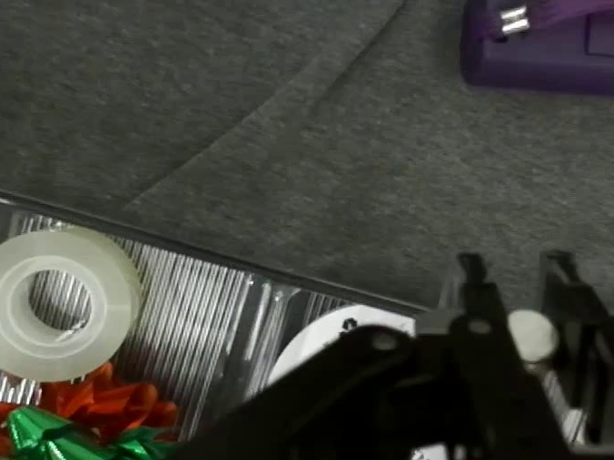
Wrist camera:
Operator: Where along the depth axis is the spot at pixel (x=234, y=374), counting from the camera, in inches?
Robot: ~10.4 in
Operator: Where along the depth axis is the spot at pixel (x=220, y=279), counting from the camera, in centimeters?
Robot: ~25.8 cm
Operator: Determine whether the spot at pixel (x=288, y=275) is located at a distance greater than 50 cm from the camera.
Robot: no
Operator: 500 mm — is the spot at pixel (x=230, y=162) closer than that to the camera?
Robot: yes
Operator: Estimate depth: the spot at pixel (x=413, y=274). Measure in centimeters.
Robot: ~26.2 cm
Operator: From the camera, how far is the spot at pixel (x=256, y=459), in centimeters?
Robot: ~9.2 cm
